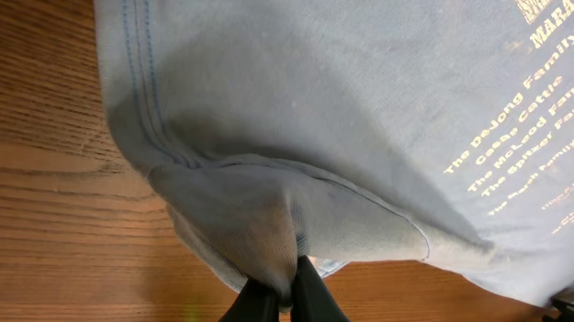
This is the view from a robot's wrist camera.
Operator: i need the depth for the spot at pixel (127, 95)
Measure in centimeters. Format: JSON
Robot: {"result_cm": 13.0}
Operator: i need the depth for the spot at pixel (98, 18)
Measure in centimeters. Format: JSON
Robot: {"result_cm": 11.2}
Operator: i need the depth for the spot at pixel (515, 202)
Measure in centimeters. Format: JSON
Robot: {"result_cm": 25.6}
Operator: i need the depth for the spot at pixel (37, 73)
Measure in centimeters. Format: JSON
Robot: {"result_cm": 11.9}
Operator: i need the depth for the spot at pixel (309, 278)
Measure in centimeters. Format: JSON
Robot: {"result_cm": 7.3}
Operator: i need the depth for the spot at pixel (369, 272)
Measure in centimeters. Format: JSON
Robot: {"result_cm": 27.4}
